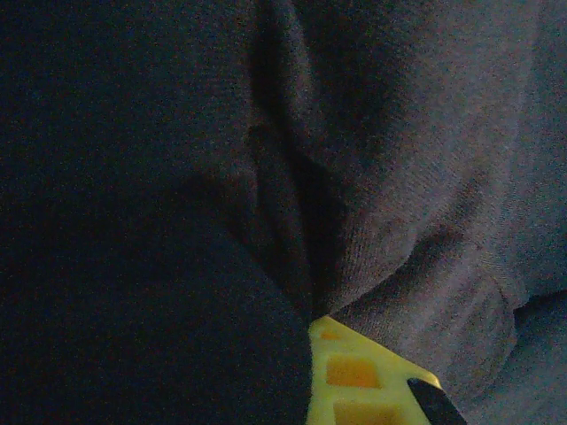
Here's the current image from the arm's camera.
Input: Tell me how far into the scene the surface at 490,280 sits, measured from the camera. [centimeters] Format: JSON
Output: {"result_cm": 14}
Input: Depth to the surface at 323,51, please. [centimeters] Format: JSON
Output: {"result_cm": 8}
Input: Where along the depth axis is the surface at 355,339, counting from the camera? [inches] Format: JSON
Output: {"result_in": 3}
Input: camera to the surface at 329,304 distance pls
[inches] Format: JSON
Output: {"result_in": 4}
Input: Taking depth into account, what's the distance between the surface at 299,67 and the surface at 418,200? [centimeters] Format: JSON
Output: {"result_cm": 5}
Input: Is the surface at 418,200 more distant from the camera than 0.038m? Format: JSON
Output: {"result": true}
